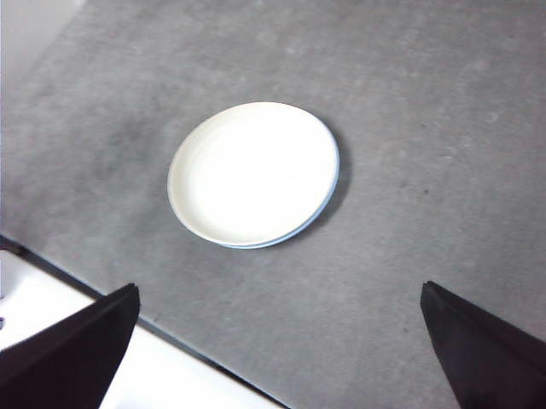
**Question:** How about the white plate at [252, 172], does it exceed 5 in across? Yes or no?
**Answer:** Yes.

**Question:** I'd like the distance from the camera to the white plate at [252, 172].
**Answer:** Approximately 19.0 in.

